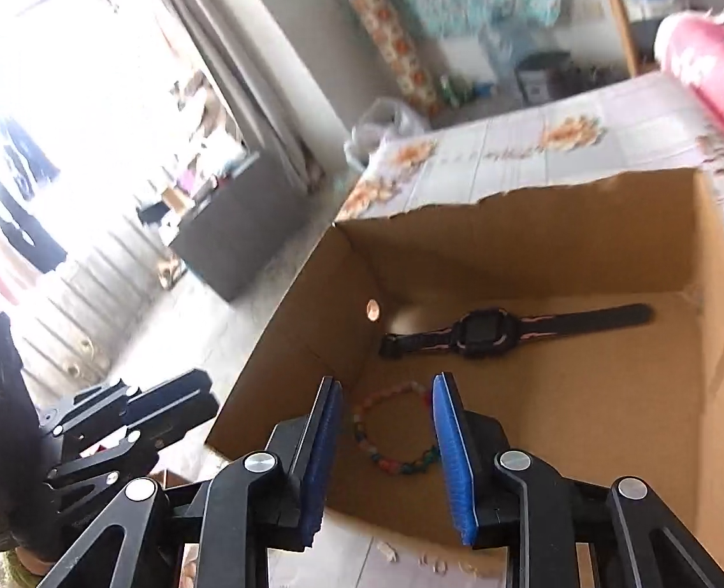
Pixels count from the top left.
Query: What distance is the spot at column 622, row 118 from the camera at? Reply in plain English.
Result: The distance from the camera to the spot at column 622, row 118 is 43.3 cm.
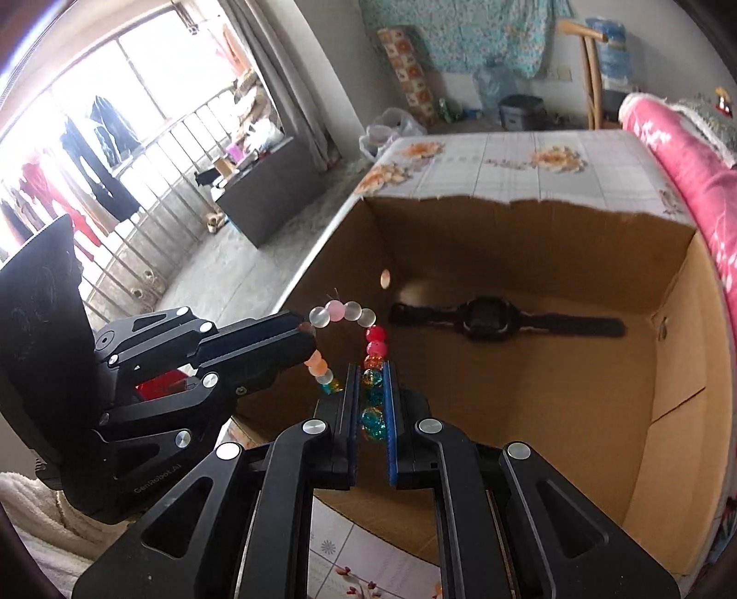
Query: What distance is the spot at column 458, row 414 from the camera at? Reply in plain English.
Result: The distance from the camera to the spot at column 458, row 414 is 22.9 cm.
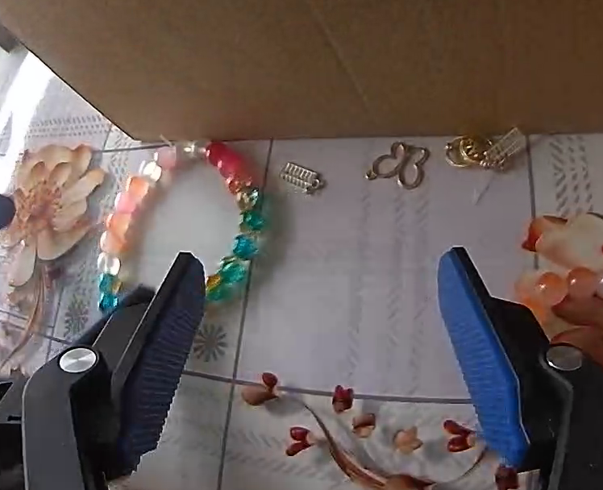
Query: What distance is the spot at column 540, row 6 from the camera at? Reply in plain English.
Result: The distance from the camera to the spot at column 540, row 6 is 11.5 cm.
